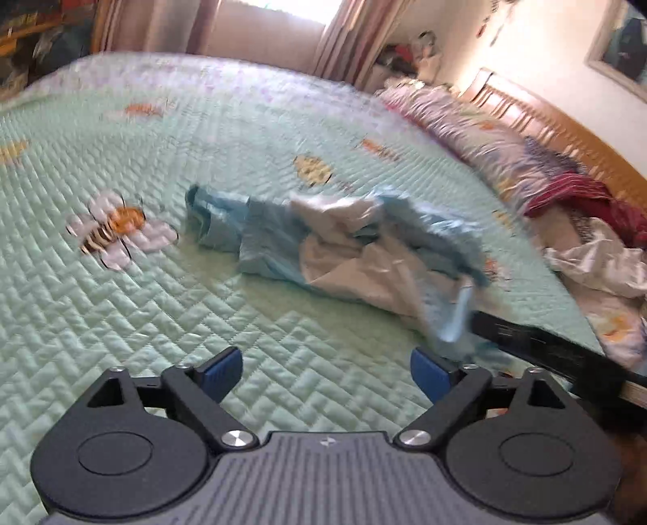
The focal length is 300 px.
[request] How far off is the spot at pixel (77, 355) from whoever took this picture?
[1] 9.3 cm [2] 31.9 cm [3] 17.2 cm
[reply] 3
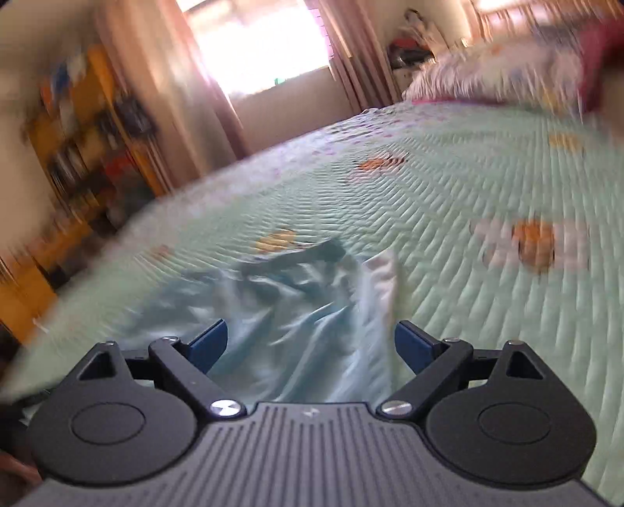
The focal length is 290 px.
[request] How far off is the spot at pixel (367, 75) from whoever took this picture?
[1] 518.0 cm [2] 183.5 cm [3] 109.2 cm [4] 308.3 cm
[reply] 2
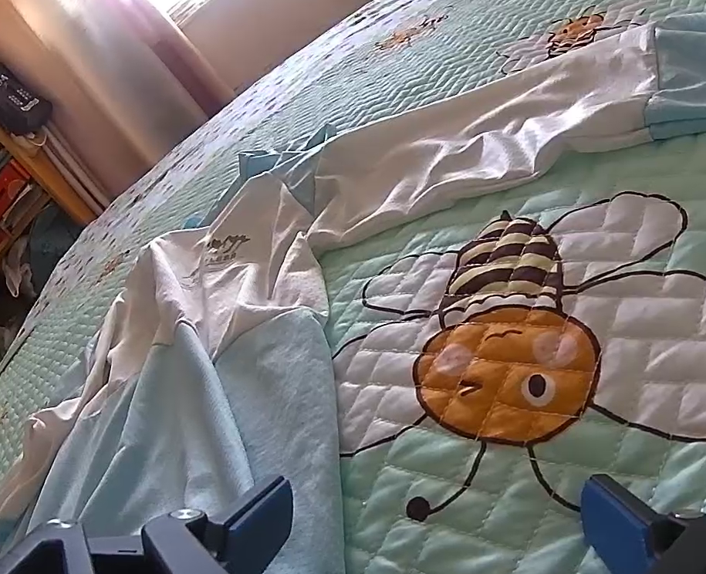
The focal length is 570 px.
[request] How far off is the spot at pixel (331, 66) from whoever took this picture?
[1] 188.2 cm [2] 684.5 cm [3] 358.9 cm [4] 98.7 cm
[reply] 4
